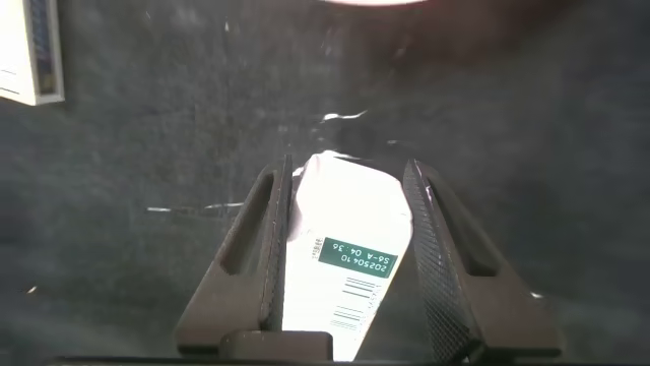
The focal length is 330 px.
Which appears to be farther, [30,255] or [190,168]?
[30,255]

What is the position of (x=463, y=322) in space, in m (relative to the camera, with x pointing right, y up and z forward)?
(0.032, -0.031, 0.074)

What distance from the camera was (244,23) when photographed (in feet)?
0.496

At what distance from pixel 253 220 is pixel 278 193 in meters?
0.013

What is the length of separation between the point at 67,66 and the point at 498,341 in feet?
0.735

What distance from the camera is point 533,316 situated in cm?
7.3

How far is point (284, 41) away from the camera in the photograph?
0.151 m

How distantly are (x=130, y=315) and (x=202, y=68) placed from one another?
0.607 ft

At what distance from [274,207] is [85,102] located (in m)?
0.150

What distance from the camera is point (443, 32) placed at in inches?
5.49

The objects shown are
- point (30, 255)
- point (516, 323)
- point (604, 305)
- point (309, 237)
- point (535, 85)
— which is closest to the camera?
point (516, 323)

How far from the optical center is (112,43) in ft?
0.541

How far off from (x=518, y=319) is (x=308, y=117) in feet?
0.399

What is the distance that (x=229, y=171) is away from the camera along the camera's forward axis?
0.181 metres

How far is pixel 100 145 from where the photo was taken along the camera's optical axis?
0.189 metres

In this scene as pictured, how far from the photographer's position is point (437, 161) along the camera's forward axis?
16.1cm

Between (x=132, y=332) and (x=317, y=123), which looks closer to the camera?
(x=317, y=123)

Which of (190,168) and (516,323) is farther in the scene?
(190,168)

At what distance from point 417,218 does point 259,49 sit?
106mm

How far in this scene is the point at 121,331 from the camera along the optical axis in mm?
243

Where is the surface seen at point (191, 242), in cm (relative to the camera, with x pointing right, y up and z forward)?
(-8.1, -3.5, 20.3)

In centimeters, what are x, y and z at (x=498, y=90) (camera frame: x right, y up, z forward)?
(7.7, 4.2, 14.4)

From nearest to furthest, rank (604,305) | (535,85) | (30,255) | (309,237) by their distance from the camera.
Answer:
(309,237), (535,85), (604,305), (30,255)
